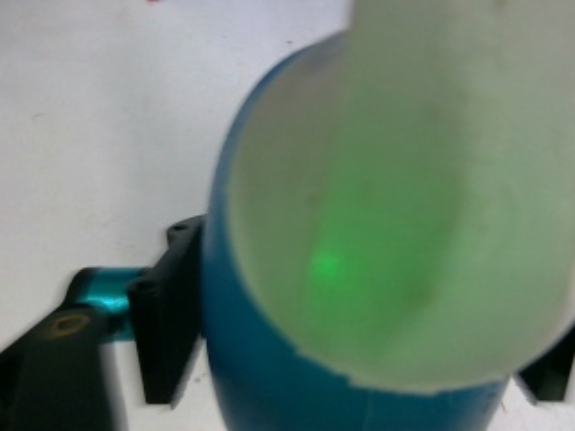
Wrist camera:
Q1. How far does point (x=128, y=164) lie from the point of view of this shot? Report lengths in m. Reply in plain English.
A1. The camera is separated from point (x=128, y=164) by 0.234 m.

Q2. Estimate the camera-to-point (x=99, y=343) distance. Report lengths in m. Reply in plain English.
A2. In this image, the depth of point (x=99, y=343) is roughly 0.064 m.

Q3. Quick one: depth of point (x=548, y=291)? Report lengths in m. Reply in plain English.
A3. From where the picture was taken, point (x=548, y=291) is about 0.072 m away.

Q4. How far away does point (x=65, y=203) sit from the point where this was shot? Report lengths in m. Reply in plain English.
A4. The z-distance from the camera to point (x=65, y=203) is 0.233 m.

